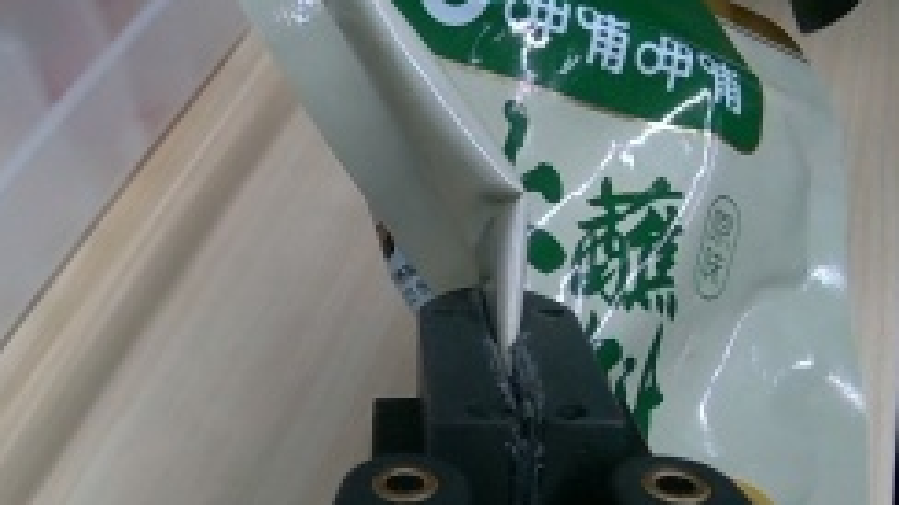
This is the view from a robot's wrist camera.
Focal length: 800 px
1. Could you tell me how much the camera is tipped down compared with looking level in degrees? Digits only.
55
